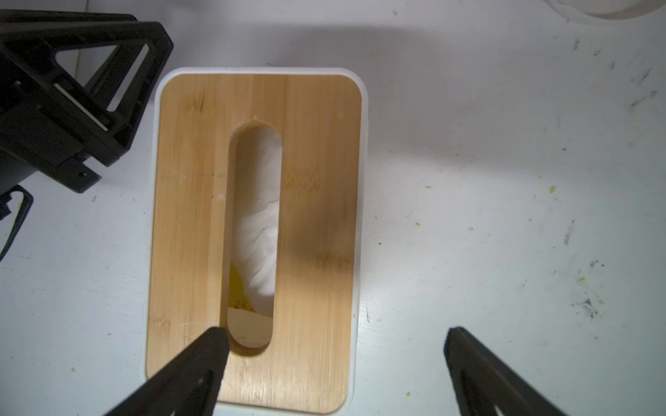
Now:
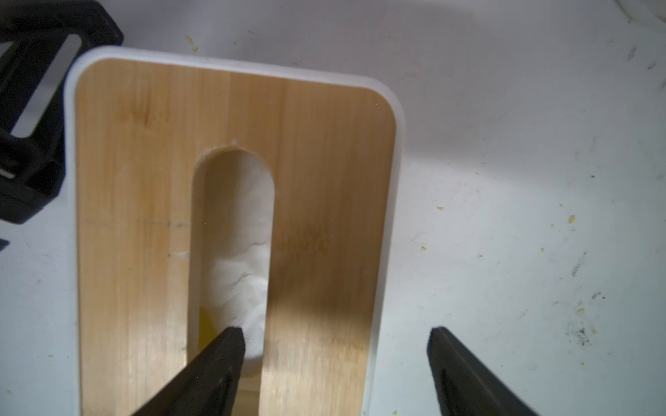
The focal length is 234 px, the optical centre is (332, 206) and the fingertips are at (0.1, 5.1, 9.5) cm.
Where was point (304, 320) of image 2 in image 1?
[304, 243]
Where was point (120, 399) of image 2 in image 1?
[174, 310]
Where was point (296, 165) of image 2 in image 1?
[294, 130]
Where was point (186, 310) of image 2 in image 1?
[222, 240]
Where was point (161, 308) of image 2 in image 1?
[206, 236]
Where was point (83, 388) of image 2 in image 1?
[150, 299]
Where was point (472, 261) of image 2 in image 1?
[465, 234]
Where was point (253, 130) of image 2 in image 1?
[267, 109]
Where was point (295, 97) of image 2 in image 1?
[293, 85]
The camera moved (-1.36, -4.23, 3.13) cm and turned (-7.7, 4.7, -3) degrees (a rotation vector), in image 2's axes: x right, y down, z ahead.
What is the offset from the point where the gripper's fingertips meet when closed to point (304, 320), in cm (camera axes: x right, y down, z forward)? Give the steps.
In image 1: (304, 243)
Lens distortion: small
With the camera's turn undone = (304, 243) rotated by (7.7, -4.7, 3) degrees = (284, 210)
Parallax in y = 210 − 320 = -110 px
Pixels from centre = 210 − 206 = 4 px
Depth = (focal length × move down − pixels from centre × move ahead) ÷ parallax = (234 × (-4.23) − 4 × 3.13) ÷ (-110) = (-989.82 − 12.52) ÷ (-110) = -1002.34 ÷ (-110) = 9.1 cm
Right of the camera ≈ -1.1 cm
Down from the camera ≈ 4.2 cm
Offset = (right, down, depth) − fingertips = (-1.1, 4.2, 9.1) − (0.1, 5.1, 9.5) = (-1.2, -0.9, -0.4) cm
Would the fingertips close on that exact spot? maybe
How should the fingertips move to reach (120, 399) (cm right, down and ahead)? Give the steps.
In image 1: (174, 310)
Lens distortion: small
With the camera's turn undone = (174, 310) rotated by (7.7, -4.7, 3) degrees = (148, 270)
Parallax in y = 270 − 399 = -129 px
Pixels from centre = 270 − 206 = 64 px
Depth = (focal length × move down − pixels from centre × move ahead) ÷ parallax = (234 × (-4.23) − 64 × 3.13) ÷ (-129) = (-989.82 − 200.32) ÷ (-129) = -1190.14 ÷ (-129) = 9.2 cm
Right of the camera ≈ -8.4 cm
Down from the camera ≈ 7.1 cm
Offset = (right, down, depth) − fingertips = (-8.4, 7.1, 9.2) − (0.1, 5.1, 9.5) = (-8.5, 2.0, -0.3) cm
Would the fingertips close on that exact spot? no
